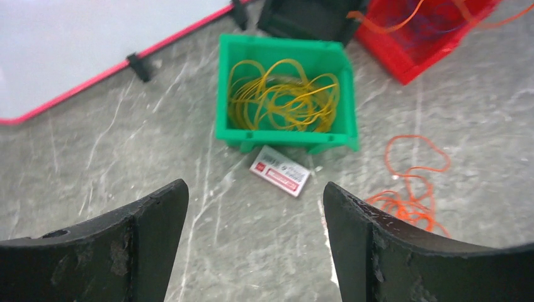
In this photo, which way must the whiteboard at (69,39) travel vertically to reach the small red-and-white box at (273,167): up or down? down
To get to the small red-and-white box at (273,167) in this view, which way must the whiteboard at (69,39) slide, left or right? right
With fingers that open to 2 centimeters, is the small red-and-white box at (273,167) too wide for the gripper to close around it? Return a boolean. true
